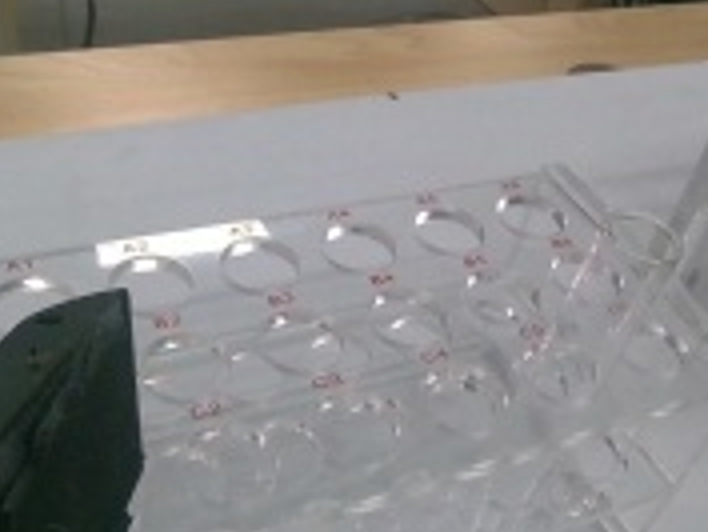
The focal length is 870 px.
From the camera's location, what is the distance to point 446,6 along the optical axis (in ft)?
7.316

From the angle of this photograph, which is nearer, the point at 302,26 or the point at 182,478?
the point at 182,478

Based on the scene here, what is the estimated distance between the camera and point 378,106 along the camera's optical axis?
0.389 meters

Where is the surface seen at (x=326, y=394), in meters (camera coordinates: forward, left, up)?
(0.165, 0.005, -0.025)

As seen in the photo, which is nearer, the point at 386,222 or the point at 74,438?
the point at 74,438

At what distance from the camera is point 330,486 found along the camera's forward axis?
15.0 centimetres

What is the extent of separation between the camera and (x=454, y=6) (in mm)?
2237

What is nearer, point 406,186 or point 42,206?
point 42,206

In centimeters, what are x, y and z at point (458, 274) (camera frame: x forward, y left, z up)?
(19.8, -2.4, -0.2)

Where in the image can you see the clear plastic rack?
(346, 434)

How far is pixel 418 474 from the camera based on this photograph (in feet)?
0.510

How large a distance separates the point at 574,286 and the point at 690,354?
2.9 centimetres

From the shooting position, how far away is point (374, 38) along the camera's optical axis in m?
0.487

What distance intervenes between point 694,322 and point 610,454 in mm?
36

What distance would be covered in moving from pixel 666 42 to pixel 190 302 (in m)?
0.448

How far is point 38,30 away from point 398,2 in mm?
887

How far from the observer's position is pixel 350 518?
0.150 meters

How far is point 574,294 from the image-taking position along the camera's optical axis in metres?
0.198
